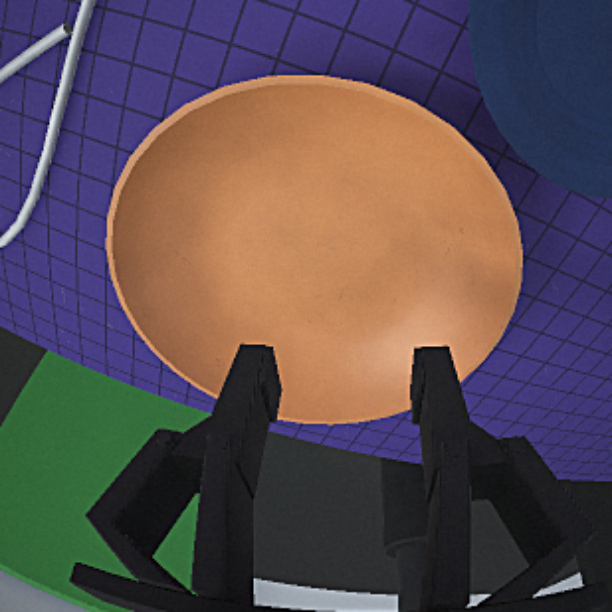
Input: Judge whether the spot at pixel (199, 323) lies more than 6 inches away from the camera.
Output: Yes
Input: How far is it from the plate seen at (609, 30) over to the bowl seen at (313, 242), in inches? No need to be exact. Say it as you would aloud.
Output: Six inches
Input: which is nearer, the spot at pixel (214, 347) or the spot at pixel (103, 426)
Output: The spot at pixel (214, 347)
Input: How far are the spot at pixel (36, 414) and the spot at pixel (103, 426) from each other, in inches? No need to be exact. Say it as you would aloud.
Output: Ten inches
Input: Not the pixel distance, the real one: how far is the spot at pixel (167, 357) from the spot at pixel (199, 323), in inches? No need to be exact. Say it as you would aloud.
Output: One inch
Input: distance camera the plate seen at (609, 30)
In inches, please. No need to be exact. Say it as you would aloud.
Output: Five inches
Input: the camera and the bowl seen at (313, 242) more than 5 inches apart?
Output: Yes
